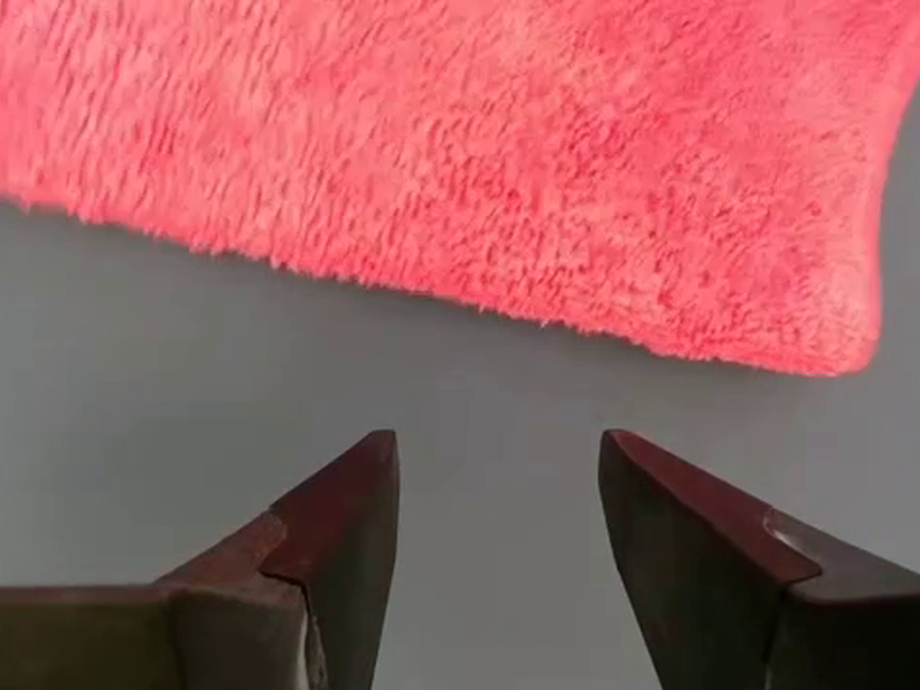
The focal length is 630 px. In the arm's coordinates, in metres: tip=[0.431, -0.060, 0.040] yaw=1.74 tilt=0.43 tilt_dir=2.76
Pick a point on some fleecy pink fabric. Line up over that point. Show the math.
Fleecy pink fabric: at (593, 164)
Spot straight below the gripper: (443, 435)
Error right in the picture ≈ 0.030 m
Error up in the picture ≈ 0.062 m
Picture right, in the arm's axes = (cos(yaw), sin(yaw)) = (cos(1.74), sin(1.74)) = (-0.168, 0.986)
Picture up, in the arm's axes = (-sin(yaw), cos(yaw)) = (-0.986, -0.168)
Move = error right × picture right + error up × picture up = 0.030 × (-0.168, 0.986) + 0.062 × (-0.986, -0.168) = (-0.066, 0.019) m
Target = tip + move = (0.431, -0.060) + (-0.066, 0.019) = (0.365, -0.041) m
Distance to move = √((-0.066)² + 0.019²) = 0.069 m
Lined up to begin with (within 0.02 m)? 0.069 ≥ 0.02, so no
